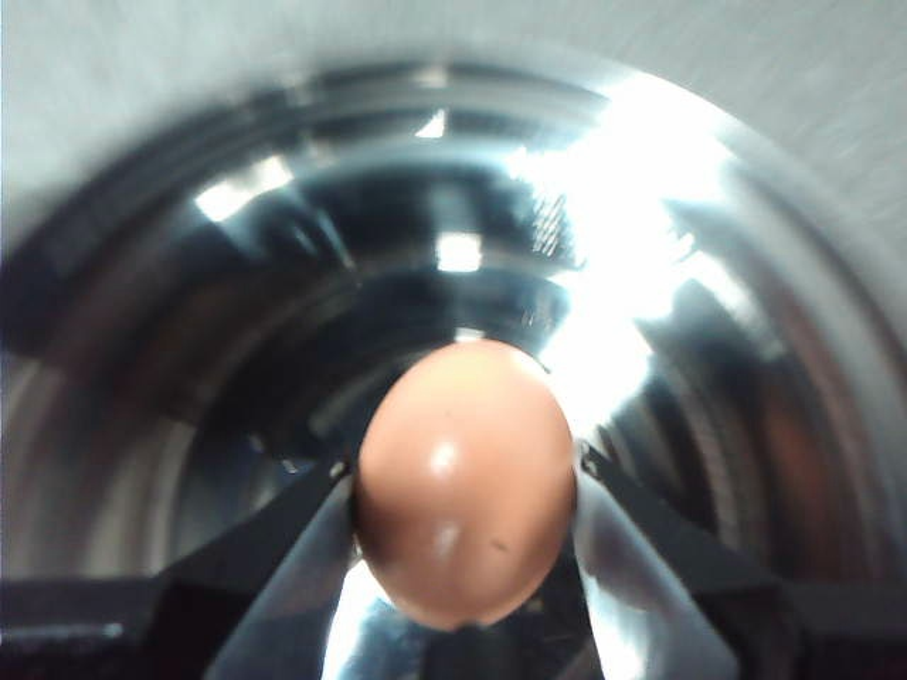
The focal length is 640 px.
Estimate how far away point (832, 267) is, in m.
0.151
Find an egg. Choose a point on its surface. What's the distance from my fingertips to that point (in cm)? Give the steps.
Where the fingertips would meet: pixel (464, 461), depth ≈ 13.4 cm
Egg: pixel (464, 475), depth ≈ 10.3 cm
Forward = object depth − fingertip depth = 10.3 − 13.4 = -3.1 cm
Right of the fingertips ≈ 0.0 cm
Down from the fingertips ≈ -0.4 cm
Total distance = √(forward² + right² + down²) = √((-3.1)² + 0.0² + (-0.4)²) = 3.1 cm
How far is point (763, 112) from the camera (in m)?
0.315
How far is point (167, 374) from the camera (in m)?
0.217
